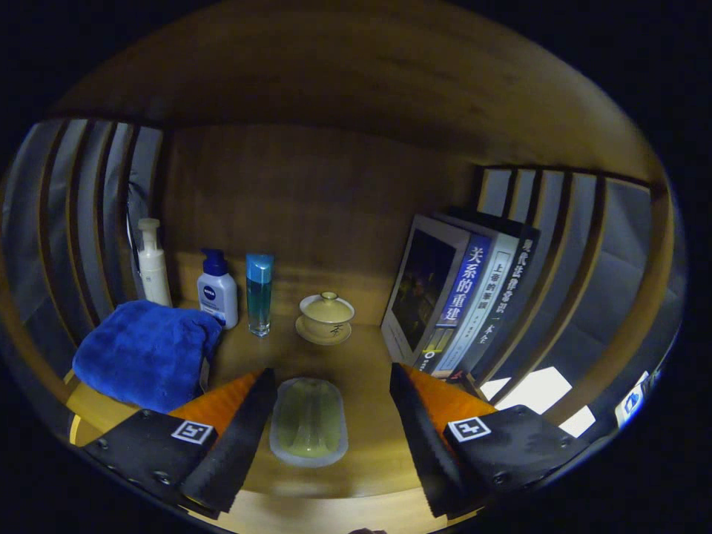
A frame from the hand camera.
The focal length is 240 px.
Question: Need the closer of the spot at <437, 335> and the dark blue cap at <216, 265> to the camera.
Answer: spot at <437, 335>

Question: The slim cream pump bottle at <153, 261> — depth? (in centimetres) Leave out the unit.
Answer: 27.4

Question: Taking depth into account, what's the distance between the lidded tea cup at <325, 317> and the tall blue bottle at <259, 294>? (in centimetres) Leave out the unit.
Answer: 10.3

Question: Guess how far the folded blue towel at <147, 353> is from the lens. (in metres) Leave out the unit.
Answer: 0.175

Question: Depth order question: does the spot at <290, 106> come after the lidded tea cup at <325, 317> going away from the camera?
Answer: no

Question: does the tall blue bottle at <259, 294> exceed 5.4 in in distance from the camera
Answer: yes

